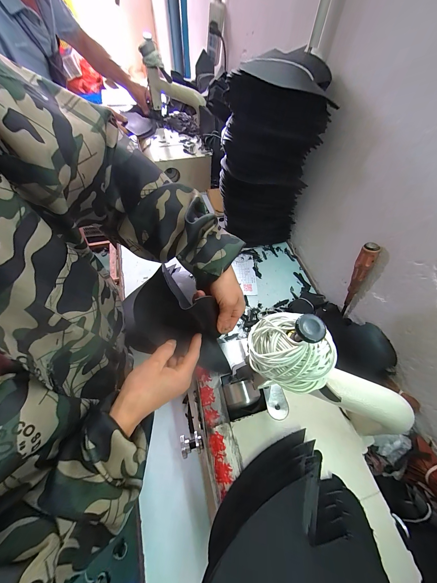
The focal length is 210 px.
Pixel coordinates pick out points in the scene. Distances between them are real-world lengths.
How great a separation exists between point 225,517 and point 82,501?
0.557ft

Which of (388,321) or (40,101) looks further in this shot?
(388,321)

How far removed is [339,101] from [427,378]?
1.709 feet

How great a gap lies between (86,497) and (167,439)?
24.1 centimetres

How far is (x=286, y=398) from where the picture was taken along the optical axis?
340 millimetres

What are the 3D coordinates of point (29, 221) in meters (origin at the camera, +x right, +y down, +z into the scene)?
(-0.183, -0.068, 0.207)

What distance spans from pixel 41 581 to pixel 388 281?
0.601 meters

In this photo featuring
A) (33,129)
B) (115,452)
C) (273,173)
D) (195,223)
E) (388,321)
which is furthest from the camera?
(273,173)

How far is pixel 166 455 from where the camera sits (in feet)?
1.347

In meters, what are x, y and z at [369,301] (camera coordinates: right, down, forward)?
(0.327, 0.023, 0.465)

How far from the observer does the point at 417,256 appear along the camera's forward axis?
1.163 ft

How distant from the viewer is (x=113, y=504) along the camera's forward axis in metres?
0.219

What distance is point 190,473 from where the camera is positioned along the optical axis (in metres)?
0.402

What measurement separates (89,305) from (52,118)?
0.188 m

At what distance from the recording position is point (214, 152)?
0.716m

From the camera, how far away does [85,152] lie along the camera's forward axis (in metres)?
0.223

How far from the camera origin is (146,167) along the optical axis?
0.944ft

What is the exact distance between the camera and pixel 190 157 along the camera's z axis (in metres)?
0.706

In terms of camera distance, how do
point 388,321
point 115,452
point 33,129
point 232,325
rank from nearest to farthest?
1. point 33,129
2. point 115,452
3. point 232,325
4. point 388,321

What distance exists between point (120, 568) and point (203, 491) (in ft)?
3.004

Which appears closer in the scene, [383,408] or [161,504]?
[383,408]

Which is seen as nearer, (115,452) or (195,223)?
(115,452)

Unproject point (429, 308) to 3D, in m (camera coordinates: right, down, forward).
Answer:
(0.350, 0.029, 0.353)
